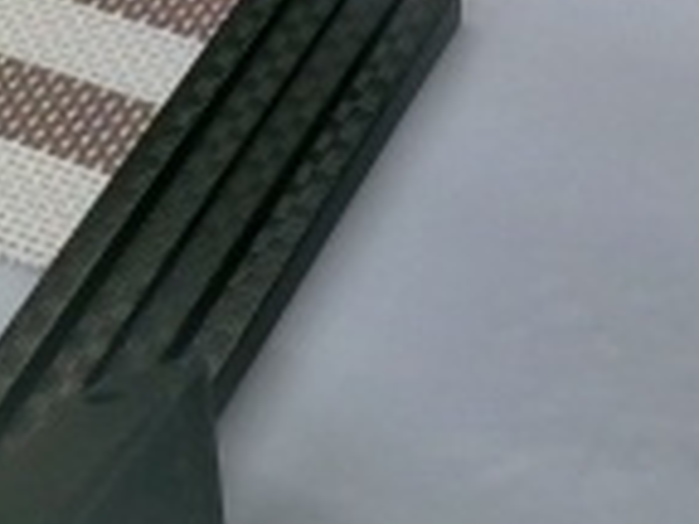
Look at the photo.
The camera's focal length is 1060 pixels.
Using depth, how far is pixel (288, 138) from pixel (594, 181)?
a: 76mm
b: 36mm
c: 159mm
b
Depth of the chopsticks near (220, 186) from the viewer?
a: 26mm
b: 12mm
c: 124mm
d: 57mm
c
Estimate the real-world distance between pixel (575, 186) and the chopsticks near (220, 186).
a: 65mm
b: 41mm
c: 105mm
b
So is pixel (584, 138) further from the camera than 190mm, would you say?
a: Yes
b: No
b
